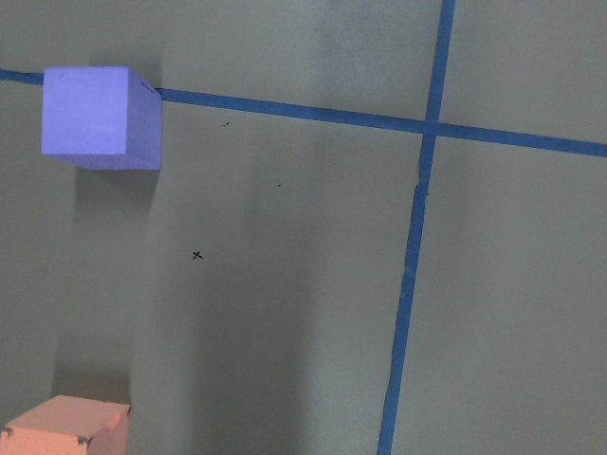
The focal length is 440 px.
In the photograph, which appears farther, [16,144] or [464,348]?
[16,144]

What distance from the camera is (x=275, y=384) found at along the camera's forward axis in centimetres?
33.6

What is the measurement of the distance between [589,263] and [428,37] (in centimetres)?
21.0

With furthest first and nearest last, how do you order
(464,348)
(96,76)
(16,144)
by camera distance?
(16,144), (464,348), (96,76)

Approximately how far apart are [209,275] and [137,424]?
0.13 metres

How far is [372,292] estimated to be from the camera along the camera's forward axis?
33.4 centimetres

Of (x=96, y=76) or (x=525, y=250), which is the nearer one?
(x=96, y=76)

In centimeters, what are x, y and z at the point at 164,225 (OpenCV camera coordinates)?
(-11.0, -0.1, 34.6)

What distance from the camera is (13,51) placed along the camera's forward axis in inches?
14.16

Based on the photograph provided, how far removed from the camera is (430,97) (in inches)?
13.30

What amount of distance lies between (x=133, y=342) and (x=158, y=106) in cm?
18.6

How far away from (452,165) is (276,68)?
15.6cm

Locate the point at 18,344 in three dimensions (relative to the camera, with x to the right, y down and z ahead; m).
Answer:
(-0.228, 0.095, 0.349)

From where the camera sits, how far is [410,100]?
339mm

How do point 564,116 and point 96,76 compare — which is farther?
point 564,116

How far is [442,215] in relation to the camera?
334mm

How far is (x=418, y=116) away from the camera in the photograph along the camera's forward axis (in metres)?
0.34

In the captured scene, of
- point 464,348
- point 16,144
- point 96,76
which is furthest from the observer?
point 16,144

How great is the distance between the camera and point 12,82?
1.177 ft

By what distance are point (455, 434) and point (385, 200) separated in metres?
0.18

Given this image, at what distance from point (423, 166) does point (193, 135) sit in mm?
181

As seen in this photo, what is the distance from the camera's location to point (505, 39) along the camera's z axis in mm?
336

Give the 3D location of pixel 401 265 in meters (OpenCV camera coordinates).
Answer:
(0.074, 0.030, 0.334)
